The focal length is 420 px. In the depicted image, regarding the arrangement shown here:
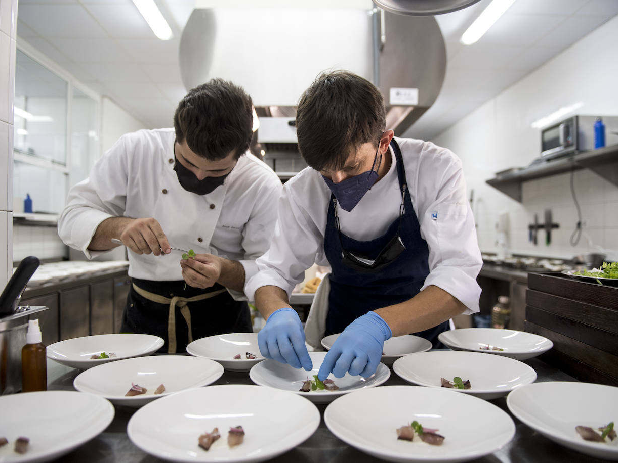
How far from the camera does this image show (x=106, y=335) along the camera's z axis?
1341 millimetres

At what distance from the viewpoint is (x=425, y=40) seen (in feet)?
8.54

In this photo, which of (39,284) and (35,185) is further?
(35,185)

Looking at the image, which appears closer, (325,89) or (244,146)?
(325,89)

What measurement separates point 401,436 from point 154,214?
1.44 m

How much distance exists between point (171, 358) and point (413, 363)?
651mm

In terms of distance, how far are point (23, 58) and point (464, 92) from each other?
500cm

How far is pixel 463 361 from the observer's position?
114 centimetres

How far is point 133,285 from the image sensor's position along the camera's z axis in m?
1.89

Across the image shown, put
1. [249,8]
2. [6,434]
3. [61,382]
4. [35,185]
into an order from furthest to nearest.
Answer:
[35,185] → [249,8] → [61,382] → [6,434]

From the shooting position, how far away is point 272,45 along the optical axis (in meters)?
2.65

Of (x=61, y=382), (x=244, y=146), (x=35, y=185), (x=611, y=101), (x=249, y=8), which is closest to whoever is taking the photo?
(x=61, y=382)

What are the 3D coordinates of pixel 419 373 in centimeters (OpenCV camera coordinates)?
(29, 37, 109)

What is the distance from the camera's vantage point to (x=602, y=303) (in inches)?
41.3

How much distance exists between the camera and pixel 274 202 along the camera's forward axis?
6.20 ft

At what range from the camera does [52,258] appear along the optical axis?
4815 mm

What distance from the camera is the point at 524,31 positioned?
3822 millimetres

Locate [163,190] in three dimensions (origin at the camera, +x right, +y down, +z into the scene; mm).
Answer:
(-630, -179, 1828)

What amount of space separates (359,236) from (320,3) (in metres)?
2.07

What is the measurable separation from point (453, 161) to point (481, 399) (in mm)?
864

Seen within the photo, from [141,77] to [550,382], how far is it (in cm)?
528

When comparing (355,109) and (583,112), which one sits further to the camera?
(583,112)

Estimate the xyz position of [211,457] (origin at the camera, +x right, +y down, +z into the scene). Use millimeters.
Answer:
(-151, 352, 656)
